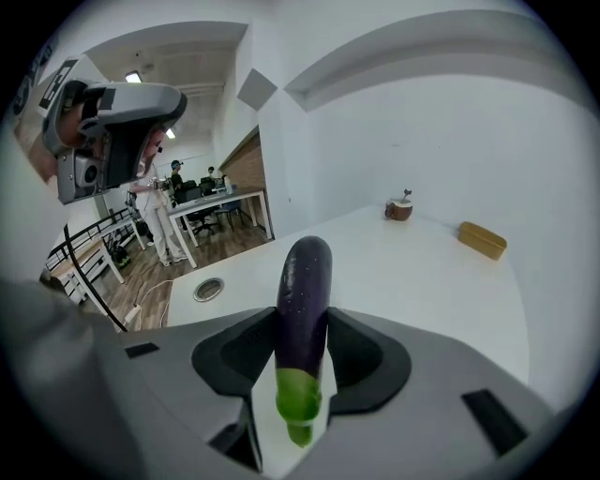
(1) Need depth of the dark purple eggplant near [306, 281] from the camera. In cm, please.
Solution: 10.7 centimeters.
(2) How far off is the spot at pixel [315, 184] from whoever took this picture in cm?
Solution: 99.6 centimeters.
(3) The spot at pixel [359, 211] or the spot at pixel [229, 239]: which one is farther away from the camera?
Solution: The spot at pixel [229, 239].
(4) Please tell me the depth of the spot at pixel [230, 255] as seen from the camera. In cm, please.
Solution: 197.0 centimeters.
